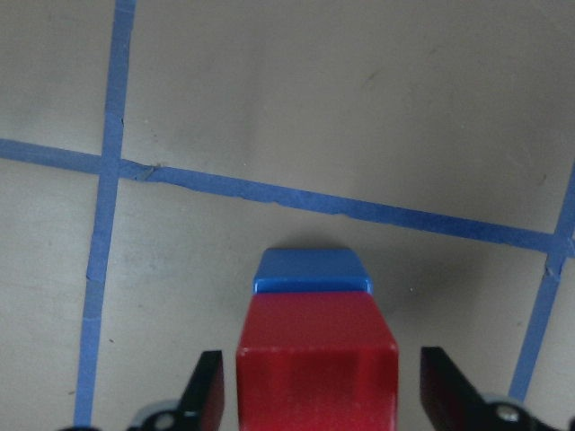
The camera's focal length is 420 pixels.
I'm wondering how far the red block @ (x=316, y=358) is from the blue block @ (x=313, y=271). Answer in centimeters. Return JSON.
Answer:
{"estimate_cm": 5.5}
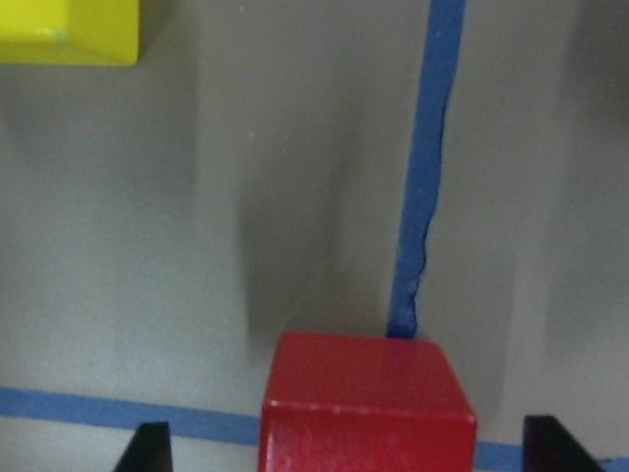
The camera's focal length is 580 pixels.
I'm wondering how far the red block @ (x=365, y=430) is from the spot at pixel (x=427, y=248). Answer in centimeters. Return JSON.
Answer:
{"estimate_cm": 6.1}
